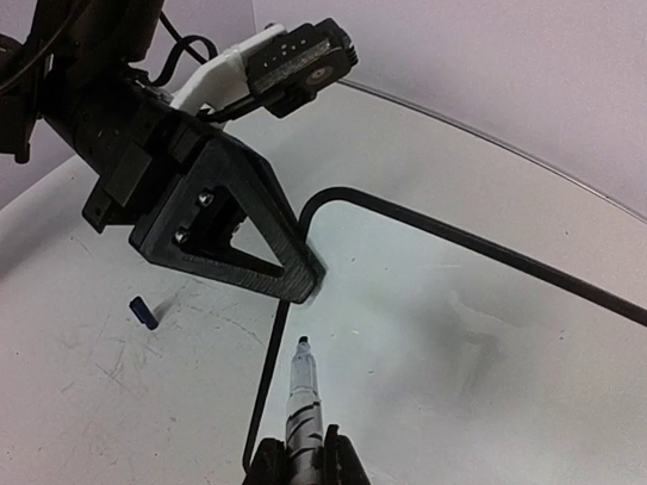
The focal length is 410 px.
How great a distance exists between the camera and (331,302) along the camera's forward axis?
198 millimetres

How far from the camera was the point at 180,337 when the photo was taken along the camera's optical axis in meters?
0.348

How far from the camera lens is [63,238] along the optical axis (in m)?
0.435

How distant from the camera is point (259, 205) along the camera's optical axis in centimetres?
17.7

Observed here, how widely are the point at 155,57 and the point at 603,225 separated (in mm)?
719

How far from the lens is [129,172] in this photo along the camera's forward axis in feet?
0.537

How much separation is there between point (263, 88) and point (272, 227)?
0.067 m

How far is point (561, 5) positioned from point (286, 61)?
41.3 centimetres

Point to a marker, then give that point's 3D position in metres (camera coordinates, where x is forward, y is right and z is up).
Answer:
(303, 391), at (0.109, -0.005, -0.042)

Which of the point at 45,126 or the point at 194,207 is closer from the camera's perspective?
the point at 194,207

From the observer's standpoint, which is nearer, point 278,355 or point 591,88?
point 278,355

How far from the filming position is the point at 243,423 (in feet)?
0.975

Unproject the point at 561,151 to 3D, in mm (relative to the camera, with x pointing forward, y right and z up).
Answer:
(503, 336, 127)

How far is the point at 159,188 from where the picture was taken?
0.174 meters

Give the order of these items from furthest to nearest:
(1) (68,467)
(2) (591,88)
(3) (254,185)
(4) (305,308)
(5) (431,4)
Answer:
(5) (431,4) → (2) (591,88) → (1) (68,467) → (4) (305,308) → (3) (254,185)

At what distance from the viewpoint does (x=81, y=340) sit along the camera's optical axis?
34.5cm

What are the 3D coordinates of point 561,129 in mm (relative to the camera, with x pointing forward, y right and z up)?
(482, 326, 154)

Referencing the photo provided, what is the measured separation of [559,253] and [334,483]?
413mm
